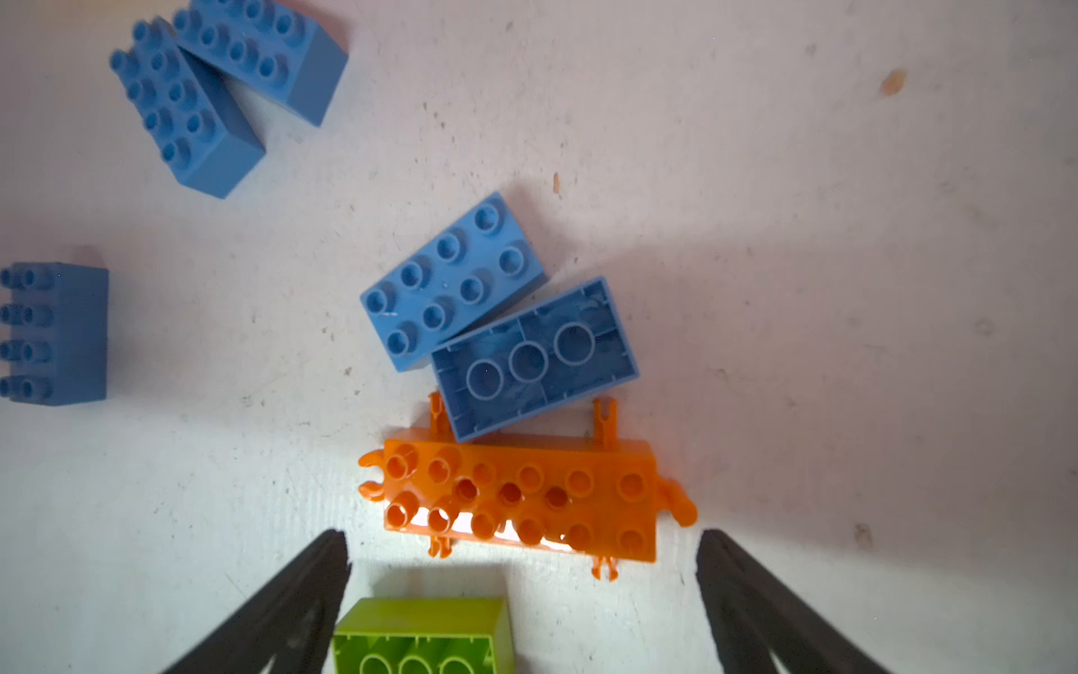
With x increasing toward the image's left edge, which of the studs-up blue brick located at <477, 268> or the blue lego located at <211, 148> has the larger x?
The blue lego.

Suppose the picture is drawn on a screen starting at its top row. Which shows up first, the studs-up blue brick located at <477, 268> or the blue lego located at <211, 148>?
The blue lego.

If the image were displayed upside down on a monitor, which of the studs-up blue brick located at <477, 268> or the blue lego located at <211, 148> would a viewer see further up the screen?
The studs-up blue brick.

Suppose the studs-up blue brick located at <477, 268> gets towed away from the blue lego located at <211, 148>. Which side of the studs-up blue brick located at <477, 268> is at the front, right or left?
Right.

